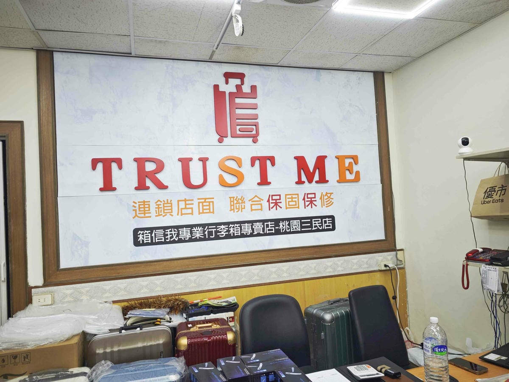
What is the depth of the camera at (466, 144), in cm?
217.0
